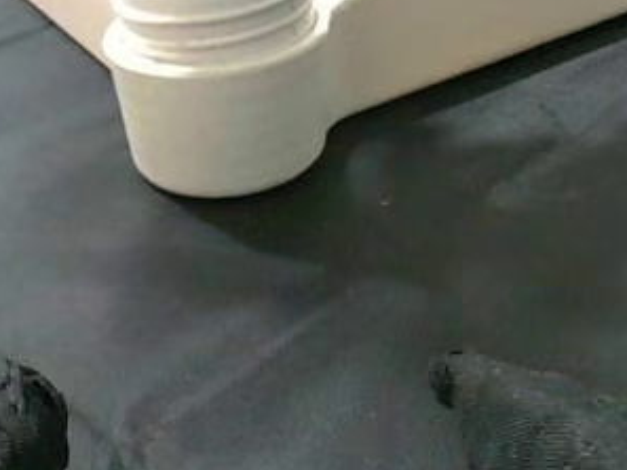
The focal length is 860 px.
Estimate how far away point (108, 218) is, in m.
0.219
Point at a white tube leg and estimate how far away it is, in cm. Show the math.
Pixel: (214, 47)
Edge pixels: (115, 5), (315, 5)
Size in pixels = 315 - 115 = 200 px
Actual size ≈ 4.6 cm
Distance = focal length × actual size / size in pixels = 860 × 4.6 / 200 = 19.8 cm
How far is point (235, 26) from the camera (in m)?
0.191
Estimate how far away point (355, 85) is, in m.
0.234
